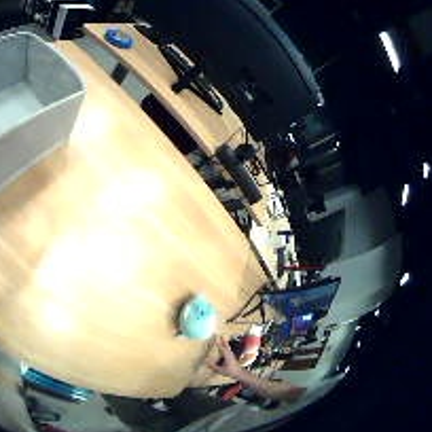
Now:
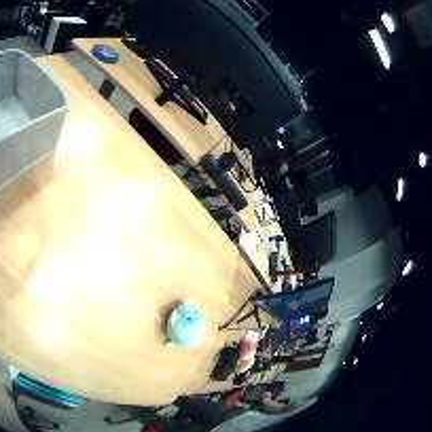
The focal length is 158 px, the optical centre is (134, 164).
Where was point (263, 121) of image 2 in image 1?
[281, 112]
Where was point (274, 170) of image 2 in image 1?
[284, 164]
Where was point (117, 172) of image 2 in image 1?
[132, 161]
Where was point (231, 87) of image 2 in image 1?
[249, 76]
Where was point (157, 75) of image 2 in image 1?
[172, 61]
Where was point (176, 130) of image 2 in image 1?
[193, 118]
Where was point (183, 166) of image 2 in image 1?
[197, 155]
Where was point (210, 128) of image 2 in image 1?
[226, 118]
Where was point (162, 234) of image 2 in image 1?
[176, 225]
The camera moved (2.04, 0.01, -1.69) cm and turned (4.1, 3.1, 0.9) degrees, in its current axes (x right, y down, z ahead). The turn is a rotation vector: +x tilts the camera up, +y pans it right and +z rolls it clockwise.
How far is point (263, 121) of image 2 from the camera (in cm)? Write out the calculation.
Same point in image 1: (281, 112)
Lens distortion: too large to triangulate
Estimated depth ≈ 51.7 cm
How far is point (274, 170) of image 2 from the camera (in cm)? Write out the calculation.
Same point in image 1: (284, 164)
Lens distortion: too large to triangulate
Estimated depth ≈ 227.7 cm
